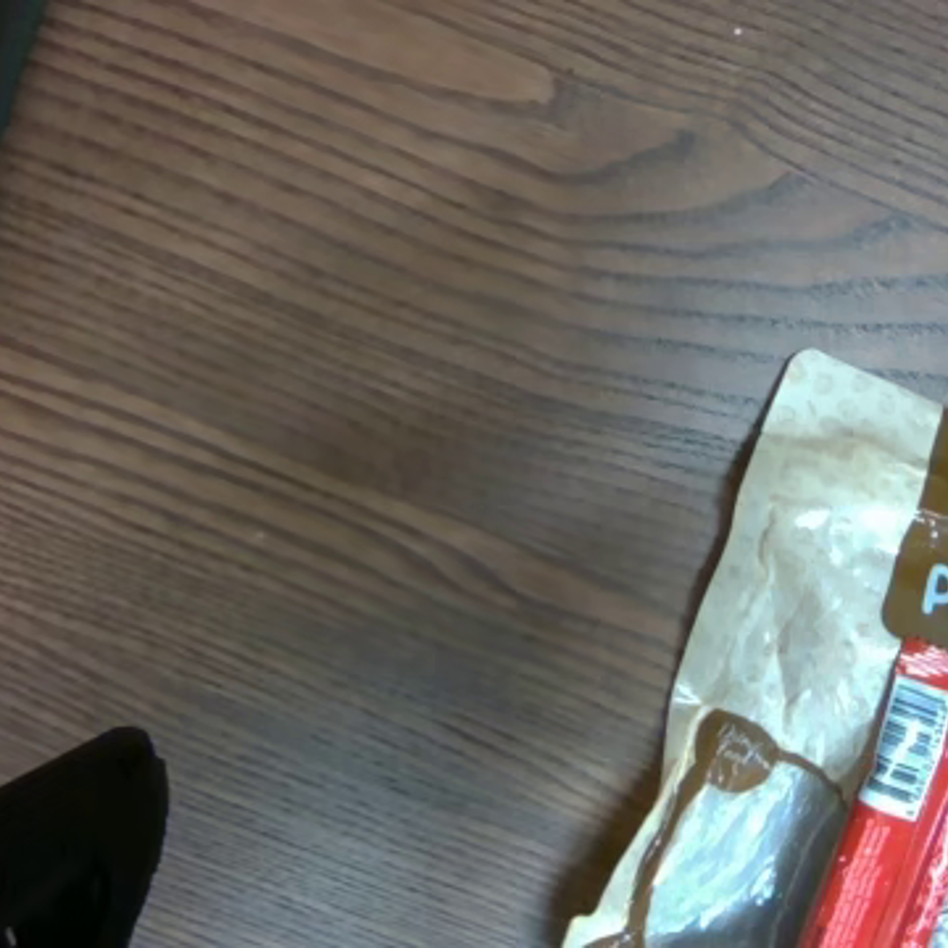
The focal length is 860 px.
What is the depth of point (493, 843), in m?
0.244
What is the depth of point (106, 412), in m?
0.233
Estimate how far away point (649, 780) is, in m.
0.243
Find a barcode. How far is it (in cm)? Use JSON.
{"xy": [920, 707], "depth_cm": 21.0}
